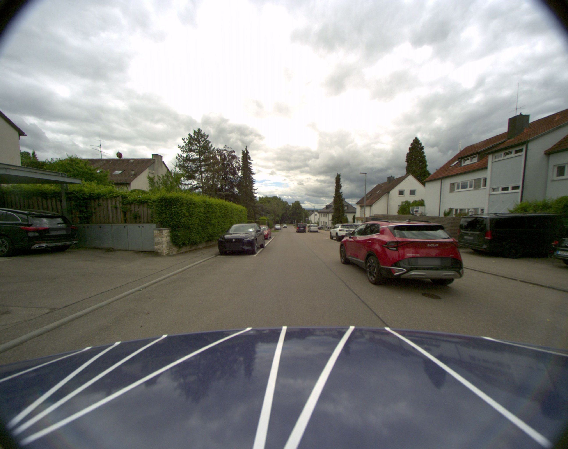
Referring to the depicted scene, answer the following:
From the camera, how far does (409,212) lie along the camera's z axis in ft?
93.0

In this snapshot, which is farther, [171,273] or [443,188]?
[443,188]

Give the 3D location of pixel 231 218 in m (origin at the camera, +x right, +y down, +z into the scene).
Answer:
(-4.58, -0.67, 16.97)

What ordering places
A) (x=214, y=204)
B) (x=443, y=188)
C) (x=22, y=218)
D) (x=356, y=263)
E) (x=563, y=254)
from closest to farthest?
(x=356, y=263) → (x=563, y=254) → (x=22, y=218) → (x=214, y=204) → (x=443, y=188)

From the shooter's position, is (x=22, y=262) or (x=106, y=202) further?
(x=106, y=202)

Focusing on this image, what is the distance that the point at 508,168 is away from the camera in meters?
14.8

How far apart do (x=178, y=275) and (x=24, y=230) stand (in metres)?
5.53

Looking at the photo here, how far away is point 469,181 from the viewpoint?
1980 centimetres

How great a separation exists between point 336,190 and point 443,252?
43419mm

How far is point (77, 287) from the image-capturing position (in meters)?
5.19

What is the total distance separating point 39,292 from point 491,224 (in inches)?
600

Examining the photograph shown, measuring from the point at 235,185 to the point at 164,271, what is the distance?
4100 cm

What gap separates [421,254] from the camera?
3366 mm

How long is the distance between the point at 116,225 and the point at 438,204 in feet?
101

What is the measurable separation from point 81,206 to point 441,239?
44.4 feet

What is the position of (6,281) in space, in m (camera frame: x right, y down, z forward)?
(-7.36, 1.43, 5.26)

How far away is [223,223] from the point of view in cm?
1493

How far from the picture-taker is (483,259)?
311 centimetres

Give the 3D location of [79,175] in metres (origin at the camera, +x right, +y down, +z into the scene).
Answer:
(-17.90, -4.48, 17.39)

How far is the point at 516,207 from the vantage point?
45.8 feet

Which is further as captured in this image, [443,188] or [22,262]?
[443,188]

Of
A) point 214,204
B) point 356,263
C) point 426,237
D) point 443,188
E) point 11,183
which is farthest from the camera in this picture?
point 443,188

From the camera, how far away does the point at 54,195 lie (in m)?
8.97
